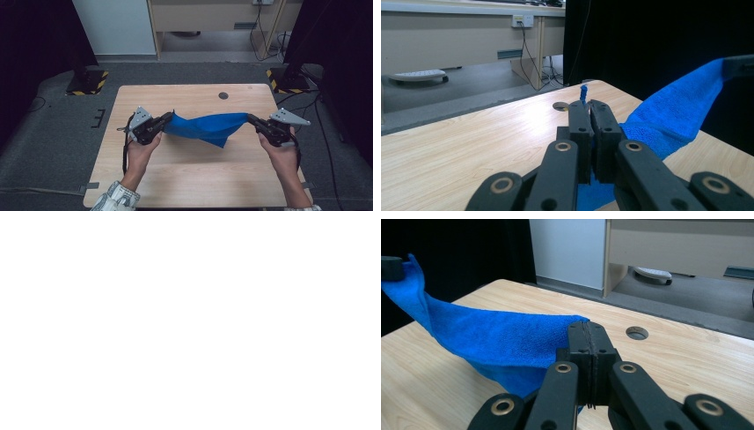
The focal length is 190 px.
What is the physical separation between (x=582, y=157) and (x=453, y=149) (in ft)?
1.169

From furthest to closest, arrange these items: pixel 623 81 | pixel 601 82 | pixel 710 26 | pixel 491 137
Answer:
pixel 623 81, pixel 710 26, pixel 601 82, pixel 491 137

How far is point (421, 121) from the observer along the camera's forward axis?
126.9 centimetres

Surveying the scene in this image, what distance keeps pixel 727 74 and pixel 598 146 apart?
0.257m

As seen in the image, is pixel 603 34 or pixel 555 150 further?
pixel 603 34

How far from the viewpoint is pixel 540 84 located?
1860 millimetres

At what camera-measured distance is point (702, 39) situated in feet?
3.306

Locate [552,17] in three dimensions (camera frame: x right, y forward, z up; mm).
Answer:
(-123, 1581, 735)

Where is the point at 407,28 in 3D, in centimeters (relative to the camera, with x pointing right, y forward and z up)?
(-89.9, 106.4, 43.3)

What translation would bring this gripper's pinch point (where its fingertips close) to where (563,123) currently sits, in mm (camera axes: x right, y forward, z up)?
(-20, 350, -36)

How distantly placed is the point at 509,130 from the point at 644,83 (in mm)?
1168

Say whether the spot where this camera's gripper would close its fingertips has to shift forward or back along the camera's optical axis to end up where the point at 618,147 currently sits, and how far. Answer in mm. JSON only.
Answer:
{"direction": "back", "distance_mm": 41}

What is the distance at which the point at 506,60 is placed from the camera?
1527 millimetres

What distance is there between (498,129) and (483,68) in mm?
1892

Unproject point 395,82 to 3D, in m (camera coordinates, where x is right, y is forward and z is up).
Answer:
(-1.486, 1.634, 0.201)

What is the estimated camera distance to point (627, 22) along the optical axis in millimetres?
1340

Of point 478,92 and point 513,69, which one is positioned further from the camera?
point 513,69

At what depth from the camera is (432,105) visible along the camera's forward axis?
4.664 ft

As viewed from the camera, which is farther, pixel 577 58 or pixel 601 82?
pixel 577 58

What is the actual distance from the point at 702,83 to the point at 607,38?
138.9cm

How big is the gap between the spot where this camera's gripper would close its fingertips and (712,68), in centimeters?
22.4

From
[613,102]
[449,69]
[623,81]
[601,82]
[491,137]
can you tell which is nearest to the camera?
[491,137]

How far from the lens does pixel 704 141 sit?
468 mm

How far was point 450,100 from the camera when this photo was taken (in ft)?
4.947

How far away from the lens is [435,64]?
123.6 centimetres

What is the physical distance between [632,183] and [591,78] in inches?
67.76

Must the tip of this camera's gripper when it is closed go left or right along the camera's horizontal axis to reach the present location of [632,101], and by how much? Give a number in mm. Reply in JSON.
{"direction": "right", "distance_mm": 196}
